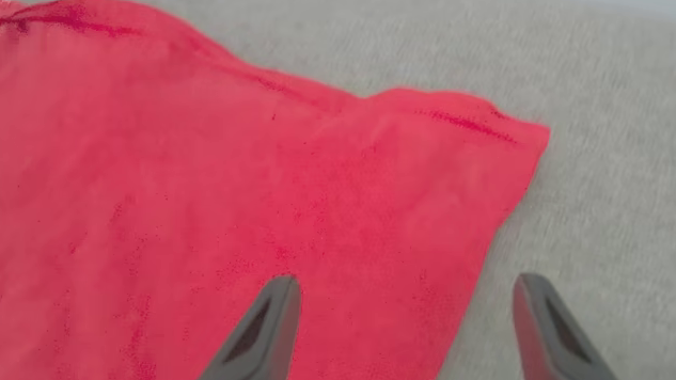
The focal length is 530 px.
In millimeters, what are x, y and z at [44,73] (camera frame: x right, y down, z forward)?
(-174, -70, 333)

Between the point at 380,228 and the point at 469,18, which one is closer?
the point at 380,228

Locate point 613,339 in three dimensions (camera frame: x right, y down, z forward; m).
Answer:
(0.114, 0.063, 0.208)

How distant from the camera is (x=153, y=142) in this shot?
295 mm

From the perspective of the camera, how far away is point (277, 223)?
0.850 feet

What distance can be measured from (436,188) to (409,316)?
0.063 m

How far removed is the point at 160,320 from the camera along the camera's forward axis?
24.4cm

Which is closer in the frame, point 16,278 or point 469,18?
point 16,278

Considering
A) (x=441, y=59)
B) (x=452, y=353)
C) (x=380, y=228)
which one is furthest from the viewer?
(x=441, y=59)

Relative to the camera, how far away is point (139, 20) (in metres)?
0.331

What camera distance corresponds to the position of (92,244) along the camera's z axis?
0.269m

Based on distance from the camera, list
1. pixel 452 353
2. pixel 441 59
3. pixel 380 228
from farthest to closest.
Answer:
pixel 441 59 > pixel 380 228 > pixel 452 353

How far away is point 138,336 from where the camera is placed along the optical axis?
0.242 meters

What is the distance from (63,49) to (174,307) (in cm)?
19.1

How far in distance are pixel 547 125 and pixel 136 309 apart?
216 mm

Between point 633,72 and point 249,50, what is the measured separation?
220mm

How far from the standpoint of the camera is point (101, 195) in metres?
0.283

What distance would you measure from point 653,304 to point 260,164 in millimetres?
195

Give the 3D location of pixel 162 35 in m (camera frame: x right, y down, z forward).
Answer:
(-0.102, -0.091, 0.325)

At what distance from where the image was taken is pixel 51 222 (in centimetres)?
28.1

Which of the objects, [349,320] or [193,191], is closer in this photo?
[349,320]

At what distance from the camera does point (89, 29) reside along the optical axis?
342 mm

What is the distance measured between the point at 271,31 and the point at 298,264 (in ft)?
0.506
